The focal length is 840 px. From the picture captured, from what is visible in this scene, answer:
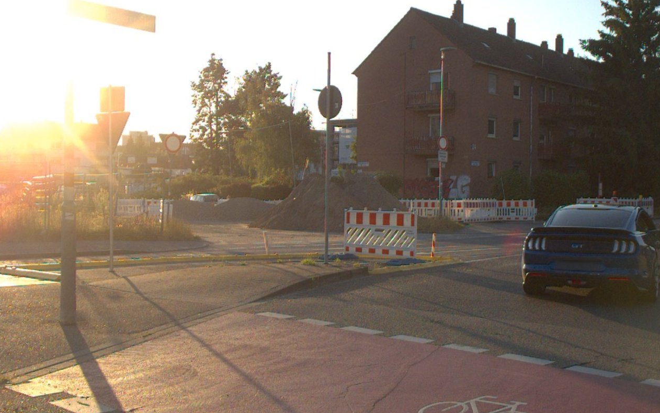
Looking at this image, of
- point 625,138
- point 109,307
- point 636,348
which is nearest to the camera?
point 636,348

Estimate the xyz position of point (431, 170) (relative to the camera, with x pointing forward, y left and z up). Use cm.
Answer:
(5600, -675, 228)

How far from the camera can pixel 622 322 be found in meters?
10.3

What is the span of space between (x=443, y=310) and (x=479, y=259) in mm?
8512

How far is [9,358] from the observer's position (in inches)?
302

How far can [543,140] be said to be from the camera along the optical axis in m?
61.4

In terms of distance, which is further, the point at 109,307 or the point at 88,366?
the point at 109,307

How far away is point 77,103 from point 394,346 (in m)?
4.36

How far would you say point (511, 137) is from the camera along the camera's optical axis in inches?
2266

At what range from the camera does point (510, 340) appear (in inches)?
357

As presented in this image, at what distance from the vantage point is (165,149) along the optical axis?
25.7 meters

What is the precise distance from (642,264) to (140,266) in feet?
31.9

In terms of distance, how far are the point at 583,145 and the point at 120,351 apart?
54.2 m

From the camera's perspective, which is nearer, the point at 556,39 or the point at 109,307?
the point at 109,307

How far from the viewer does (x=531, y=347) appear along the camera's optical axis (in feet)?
28.3

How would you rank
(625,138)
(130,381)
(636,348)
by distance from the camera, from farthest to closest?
1. (625,138)
2. (636,348)
3. (130,381)

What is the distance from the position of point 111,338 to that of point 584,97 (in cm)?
5419

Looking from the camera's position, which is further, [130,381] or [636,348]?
[636,348]

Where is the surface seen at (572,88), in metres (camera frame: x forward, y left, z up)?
(59.07, -17.18, 7.95)

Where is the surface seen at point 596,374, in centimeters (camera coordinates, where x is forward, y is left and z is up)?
(747, -237, -142)

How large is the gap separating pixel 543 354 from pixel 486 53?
50335mm

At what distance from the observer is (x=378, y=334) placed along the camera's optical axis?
30.3 ft

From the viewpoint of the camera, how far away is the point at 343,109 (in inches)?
611
